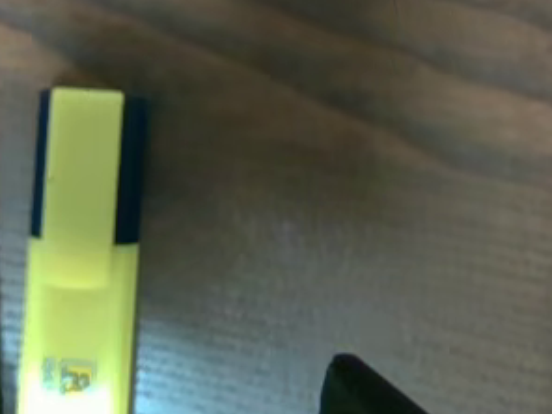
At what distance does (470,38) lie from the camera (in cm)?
14.9

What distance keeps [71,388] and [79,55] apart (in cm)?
7.6

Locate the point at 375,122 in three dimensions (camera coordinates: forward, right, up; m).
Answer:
(0.147, 0.022, 0.020)

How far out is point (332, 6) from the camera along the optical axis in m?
0.143

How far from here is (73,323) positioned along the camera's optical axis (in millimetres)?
127

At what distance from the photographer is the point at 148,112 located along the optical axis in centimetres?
13.9

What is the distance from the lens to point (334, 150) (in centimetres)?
14.6

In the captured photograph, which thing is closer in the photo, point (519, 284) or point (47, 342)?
point (47, 342)

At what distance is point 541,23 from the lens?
0.151 metres

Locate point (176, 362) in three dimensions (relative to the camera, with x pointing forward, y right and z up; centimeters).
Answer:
(14.5, -2.4, -3.7)

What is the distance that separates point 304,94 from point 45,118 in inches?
2.35

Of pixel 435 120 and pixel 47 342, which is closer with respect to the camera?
pixel 47 342

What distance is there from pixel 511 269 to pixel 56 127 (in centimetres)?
10.9

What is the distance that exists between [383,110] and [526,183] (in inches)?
1.46

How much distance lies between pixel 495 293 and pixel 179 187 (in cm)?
7.7

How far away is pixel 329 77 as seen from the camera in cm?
14.5

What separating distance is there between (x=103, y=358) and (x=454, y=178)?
0.090 meters

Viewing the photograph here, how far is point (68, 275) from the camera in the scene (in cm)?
12.5

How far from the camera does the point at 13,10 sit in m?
0.133

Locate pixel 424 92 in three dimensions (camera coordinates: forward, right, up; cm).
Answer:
(14.8, 3.3, 2.7)

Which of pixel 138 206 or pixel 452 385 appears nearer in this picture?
pixel 138 206
